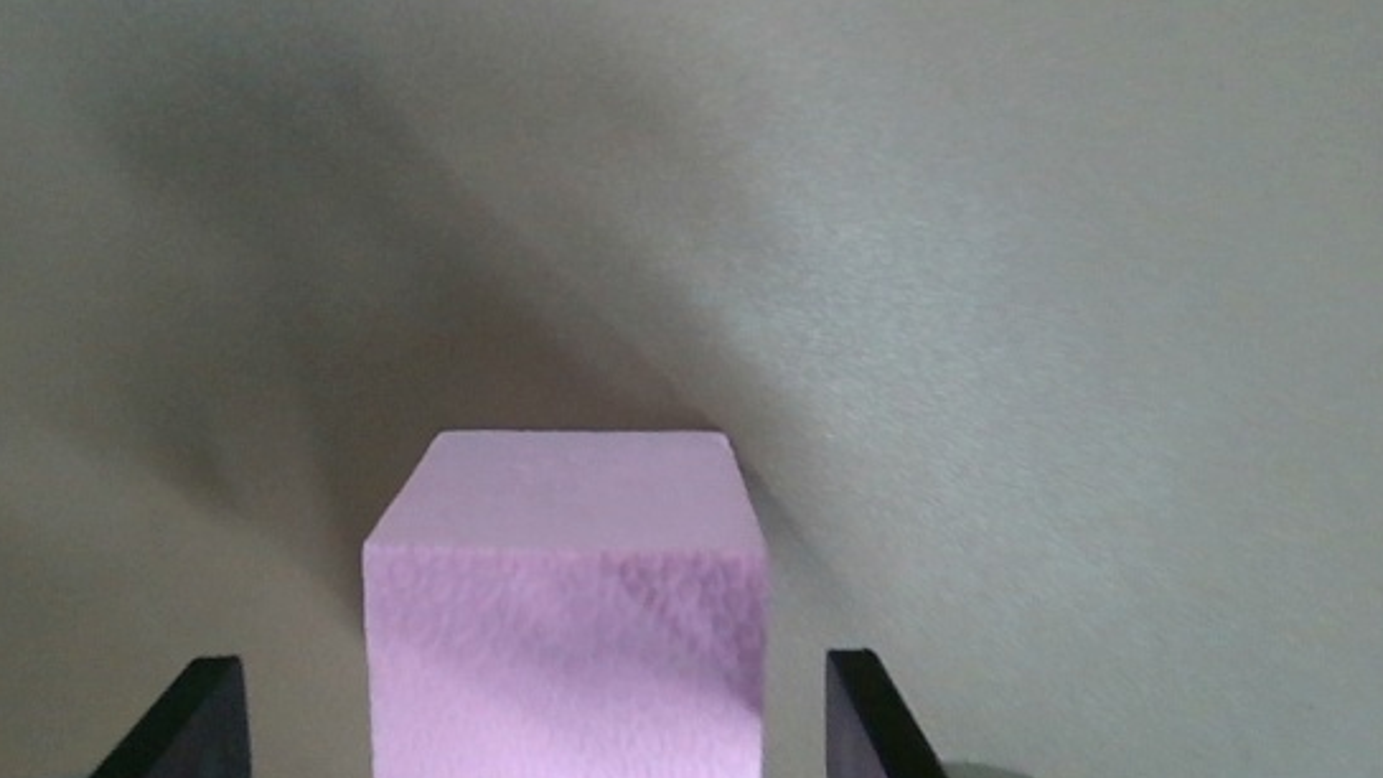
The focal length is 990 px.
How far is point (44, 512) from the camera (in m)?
0.204
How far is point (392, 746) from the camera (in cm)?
13.8
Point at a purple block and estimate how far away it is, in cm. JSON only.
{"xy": [565, 583], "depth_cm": 13.5}
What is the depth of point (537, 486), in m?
0.164
